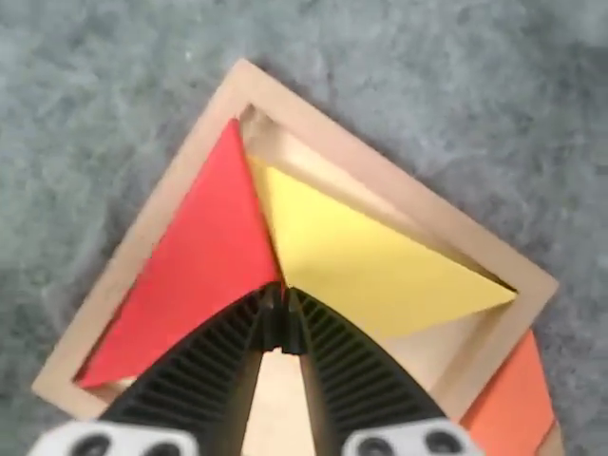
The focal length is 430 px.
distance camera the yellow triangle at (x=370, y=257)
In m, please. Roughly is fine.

about 0.13 m

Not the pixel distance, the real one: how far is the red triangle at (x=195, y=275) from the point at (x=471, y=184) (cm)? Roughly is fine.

about 9 cm

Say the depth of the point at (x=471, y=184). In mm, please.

about 141 mm

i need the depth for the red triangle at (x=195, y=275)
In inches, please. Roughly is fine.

about 5 in

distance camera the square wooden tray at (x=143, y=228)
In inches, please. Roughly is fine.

about 5 in

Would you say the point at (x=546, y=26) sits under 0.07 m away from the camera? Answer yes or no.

no

